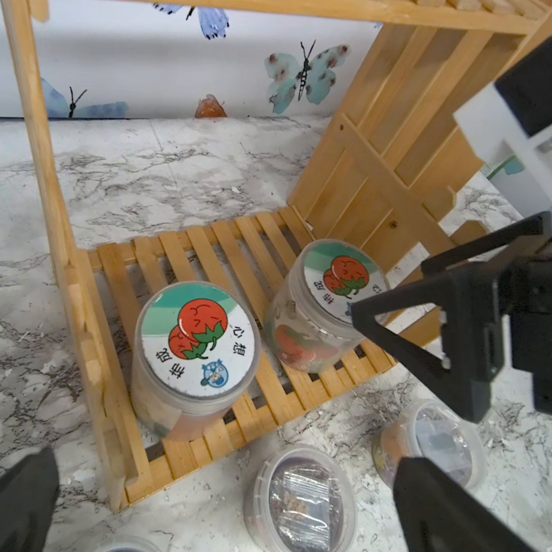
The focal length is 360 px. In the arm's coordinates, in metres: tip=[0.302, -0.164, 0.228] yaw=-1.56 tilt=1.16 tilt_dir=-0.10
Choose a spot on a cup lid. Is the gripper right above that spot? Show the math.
Cup lid: at (199, 340)
Spot straight below the gripper: (148, 538)
Error right in the picture ~ 0.011 m
Error up in the picture ~ 0.091 m
Picture right, in the arm's axes = (cos(yaw), sin(yaw)) = (cos(-1.56), sin(-1.56)) = (0.011, -1.000)
Picture up, in the arm's axes = (-sin(yaw), cos(yaw)) = (1.000, 0.011)
Move = error right * picture right + error up * picture up = 0.011 * (0.011, -1.000) + 0.091 * (1.000, 0.011) = (0.091, -0.010) m
New position = tip + move = (0.302, -0.164) + (0.091, -0.010) = (0.393, -0.174) m
Length of the move = sqrt(0.091**2 + (-0.010)**2) = 0.092 m
Lined up (within 0.02 m)? 0.092 >= 0.02, so no
